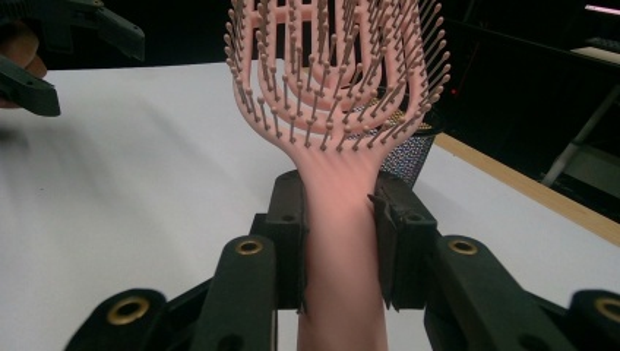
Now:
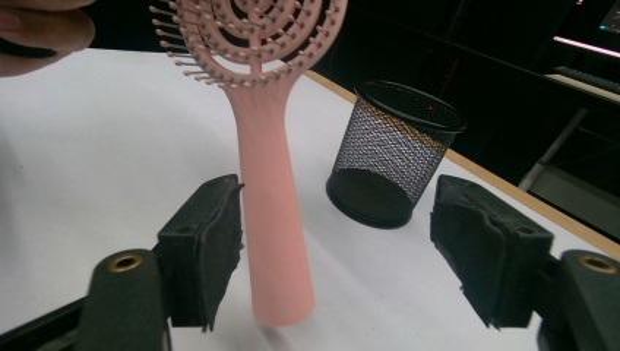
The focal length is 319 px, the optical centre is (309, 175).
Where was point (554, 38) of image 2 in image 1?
[587, 7]
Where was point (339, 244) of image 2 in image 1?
hidden
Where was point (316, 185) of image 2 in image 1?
hidden
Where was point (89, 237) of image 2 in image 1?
[98, 250]
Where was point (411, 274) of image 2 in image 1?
hidden
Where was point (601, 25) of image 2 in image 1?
out of view
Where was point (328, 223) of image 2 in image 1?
hidden
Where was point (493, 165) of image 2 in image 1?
[522, 148]
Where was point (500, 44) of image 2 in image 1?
[525, 20]
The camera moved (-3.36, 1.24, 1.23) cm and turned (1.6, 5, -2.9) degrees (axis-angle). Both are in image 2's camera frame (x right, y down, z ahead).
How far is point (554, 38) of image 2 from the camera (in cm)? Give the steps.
Same point in image 1: (587, 7)
Lens distortion: small
Without the rotation = (587, 7) rotated by (-1.6, -5, 2.9) degrees = (545, 41)
Parallax in x = 545 - 554 = -9 px, too small to triangulate
Estimated depth ≈ 122.7 cm
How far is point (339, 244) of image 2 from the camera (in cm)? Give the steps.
Same point in image 1: hidden, so can't triangulate
Estimated depth ≈ 23.7 cm
